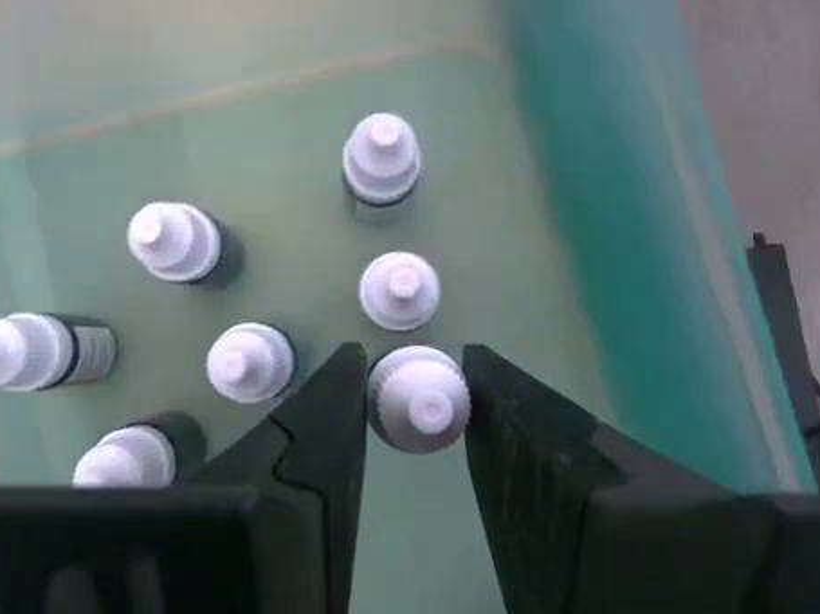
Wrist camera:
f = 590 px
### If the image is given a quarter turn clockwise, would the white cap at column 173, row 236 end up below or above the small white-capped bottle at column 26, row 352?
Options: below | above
below

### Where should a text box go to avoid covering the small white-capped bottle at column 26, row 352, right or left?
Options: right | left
right

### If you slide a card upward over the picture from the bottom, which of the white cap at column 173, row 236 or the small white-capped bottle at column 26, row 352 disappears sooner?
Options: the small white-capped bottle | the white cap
the small white-capped bottle

